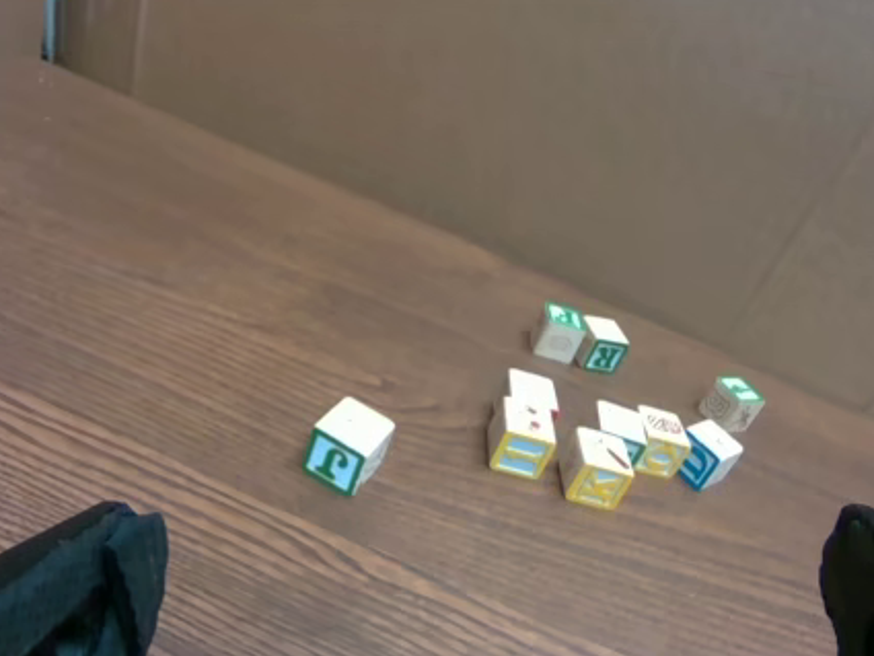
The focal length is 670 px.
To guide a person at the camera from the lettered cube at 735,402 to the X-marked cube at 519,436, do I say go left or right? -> left
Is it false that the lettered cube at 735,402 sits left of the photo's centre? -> yes
